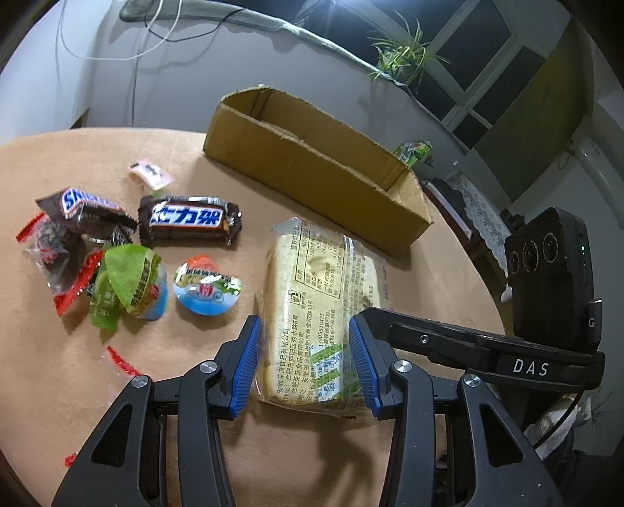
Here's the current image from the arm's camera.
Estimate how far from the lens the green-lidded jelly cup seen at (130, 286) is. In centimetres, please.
Around 9.7 centimetres.
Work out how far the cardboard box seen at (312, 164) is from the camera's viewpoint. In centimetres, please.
It's 20.3 centimetres away.
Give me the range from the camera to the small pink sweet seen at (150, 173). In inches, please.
Roughly 6.1 inches from the viewpoint.
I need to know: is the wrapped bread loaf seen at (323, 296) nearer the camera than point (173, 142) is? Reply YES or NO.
YES.
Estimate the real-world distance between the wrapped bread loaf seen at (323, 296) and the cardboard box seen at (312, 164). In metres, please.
Estimated: 0.130 metres.
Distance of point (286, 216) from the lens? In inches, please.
Roughly 8.9 inches.
